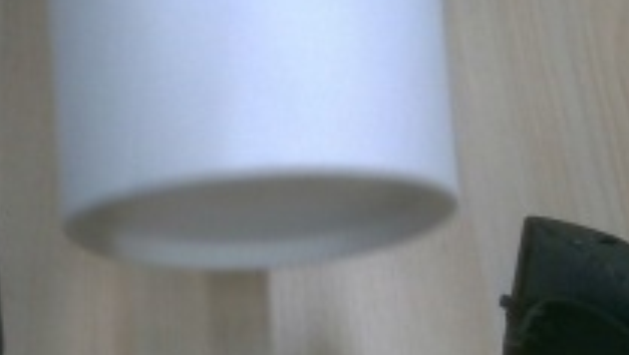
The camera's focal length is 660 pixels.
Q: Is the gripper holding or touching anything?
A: The visible dark gripper finger isn't touching anything in view.
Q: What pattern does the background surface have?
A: Light wood grain
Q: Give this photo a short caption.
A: White cylinder above a wood-grain surface
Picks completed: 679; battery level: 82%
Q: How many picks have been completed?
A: 679 picks
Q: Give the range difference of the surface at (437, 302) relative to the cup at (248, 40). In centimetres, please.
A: by 7.9 cm
